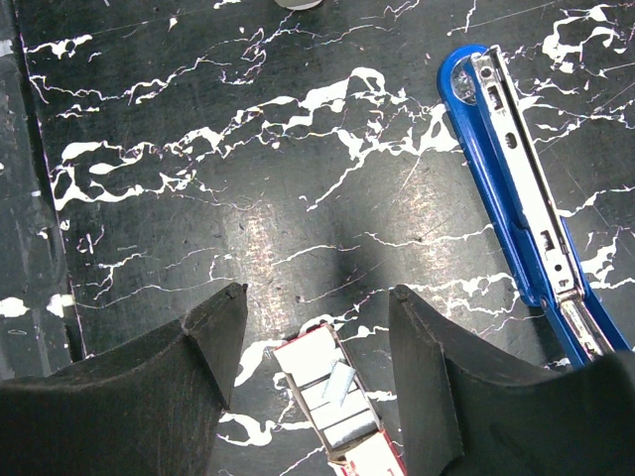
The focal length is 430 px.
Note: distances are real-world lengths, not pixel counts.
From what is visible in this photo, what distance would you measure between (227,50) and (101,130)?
0.304 feet

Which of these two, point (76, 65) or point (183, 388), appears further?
point (76, 65)

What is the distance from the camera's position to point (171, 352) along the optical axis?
0.288 ft

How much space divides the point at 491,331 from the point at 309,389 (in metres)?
0.113

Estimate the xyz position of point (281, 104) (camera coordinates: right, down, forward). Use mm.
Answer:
(-21, -79, 259)

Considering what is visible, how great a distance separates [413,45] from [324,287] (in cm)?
15.1

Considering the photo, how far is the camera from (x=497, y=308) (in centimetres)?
24.8

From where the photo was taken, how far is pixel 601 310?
209 mm

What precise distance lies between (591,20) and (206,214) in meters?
0.251

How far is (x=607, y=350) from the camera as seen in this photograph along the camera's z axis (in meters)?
0.205

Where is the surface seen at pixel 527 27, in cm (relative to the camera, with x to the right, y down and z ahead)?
(12.1, -12.1, 24.1)

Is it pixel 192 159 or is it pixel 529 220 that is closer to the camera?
pixel 529 220

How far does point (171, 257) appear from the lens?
0.882 ft

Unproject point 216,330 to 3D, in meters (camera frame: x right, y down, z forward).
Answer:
(-0.026, 0.024, 0.112)

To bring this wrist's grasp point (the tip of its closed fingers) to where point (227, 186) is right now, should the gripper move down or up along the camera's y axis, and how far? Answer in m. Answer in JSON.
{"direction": "up", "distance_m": 0.050}

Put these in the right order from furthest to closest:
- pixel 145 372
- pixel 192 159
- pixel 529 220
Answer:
pixel 192 159, pixel 529 220, pixel 145 372

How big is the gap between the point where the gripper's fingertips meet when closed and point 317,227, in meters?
0.112

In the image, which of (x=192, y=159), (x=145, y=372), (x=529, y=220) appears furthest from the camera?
(x=192, y=159)

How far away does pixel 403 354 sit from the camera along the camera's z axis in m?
0.112

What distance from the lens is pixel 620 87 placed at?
237mm

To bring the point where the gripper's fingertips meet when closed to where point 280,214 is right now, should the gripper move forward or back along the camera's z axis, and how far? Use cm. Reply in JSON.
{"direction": "forward", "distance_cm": 11.1}

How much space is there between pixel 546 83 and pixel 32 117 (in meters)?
0.314

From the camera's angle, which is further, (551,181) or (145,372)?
(551,181)

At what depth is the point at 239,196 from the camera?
0.263m

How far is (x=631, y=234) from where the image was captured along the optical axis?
0.781 ft

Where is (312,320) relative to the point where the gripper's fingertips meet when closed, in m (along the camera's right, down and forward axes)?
(-0.002, 0.031, 0.111)

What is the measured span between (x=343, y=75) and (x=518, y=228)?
0.436 feet
